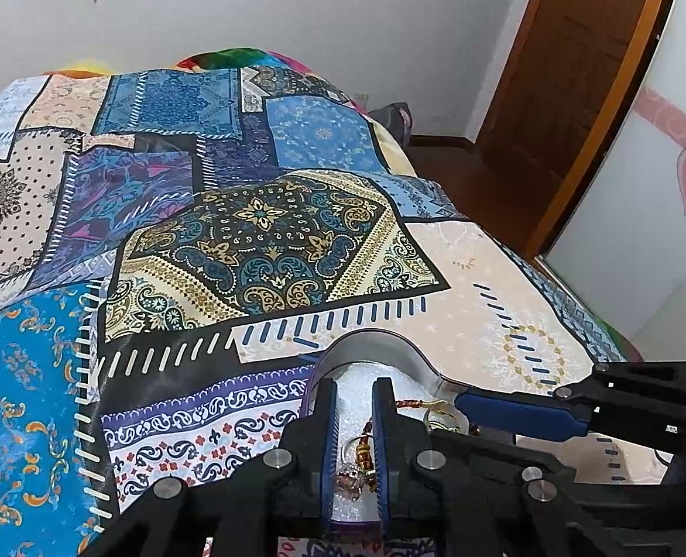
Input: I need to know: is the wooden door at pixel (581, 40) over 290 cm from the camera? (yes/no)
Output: No.
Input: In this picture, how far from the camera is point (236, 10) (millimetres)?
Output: 1014 mm.
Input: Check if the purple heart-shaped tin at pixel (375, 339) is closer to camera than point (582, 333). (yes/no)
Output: Yes.
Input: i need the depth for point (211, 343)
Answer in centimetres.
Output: 18.8 cm.
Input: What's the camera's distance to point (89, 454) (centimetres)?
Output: 12.9 cm.
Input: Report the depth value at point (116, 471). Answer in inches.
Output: 5.0 in.
